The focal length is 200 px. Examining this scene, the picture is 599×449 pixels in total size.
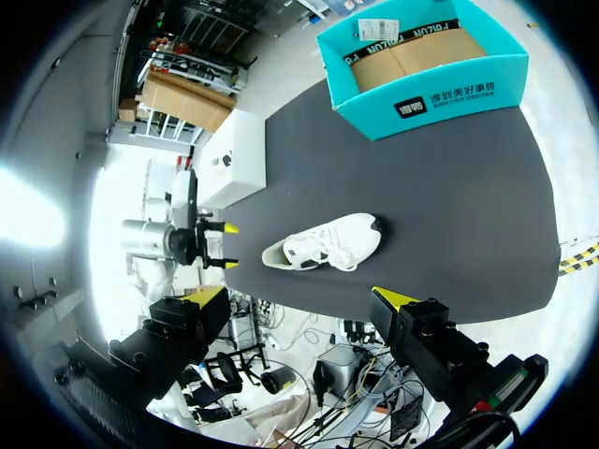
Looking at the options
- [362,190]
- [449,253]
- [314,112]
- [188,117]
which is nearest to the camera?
[449,253]

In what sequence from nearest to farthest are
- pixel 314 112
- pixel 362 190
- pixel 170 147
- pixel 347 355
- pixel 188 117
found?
pixel 362 190
pixel 314 112
pixel 347 355
pixel 188 117
pixel 170 147

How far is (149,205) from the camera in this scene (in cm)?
322.7

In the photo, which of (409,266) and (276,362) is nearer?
(409,266)

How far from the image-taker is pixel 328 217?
0.497 m

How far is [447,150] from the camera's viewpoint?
11.54 inches

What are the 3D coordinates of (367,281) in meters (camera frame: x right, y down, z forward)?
(0.148, 0.135, 0.409)

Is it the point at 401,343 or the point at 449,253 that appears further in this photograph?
the point at 449,253

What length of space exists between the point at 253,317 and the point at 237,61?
4219 mm

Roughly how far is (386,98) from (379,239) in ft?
0.847

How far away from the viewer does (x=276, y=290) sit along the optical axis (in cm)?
62.4

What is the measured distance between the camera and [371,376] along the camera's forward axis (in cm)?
87.6

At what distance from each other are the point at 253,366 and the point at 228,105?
4.209 meters

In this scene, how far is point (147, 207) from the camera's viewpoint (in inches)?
125.67

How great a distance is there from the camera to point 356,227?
0.375 metres

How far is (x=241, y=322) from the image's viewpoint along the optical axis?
1.854 m

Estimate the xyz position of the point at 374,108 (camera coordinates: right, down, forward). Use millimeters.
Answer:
(131, -197, 293)

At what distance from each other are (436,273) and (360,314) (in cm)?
19.9

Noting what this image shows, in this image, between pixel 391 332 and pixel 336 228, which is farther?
pixel 336 228

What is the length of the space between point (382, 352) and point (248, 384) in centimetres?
248.5

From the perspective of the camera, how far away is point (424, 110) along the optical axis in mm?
276

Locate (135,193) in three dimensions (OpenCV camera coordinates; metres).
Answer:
(-3.888, -0.642, 3.420)

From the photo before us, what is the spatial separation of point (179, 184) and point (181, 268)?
2.467 metres
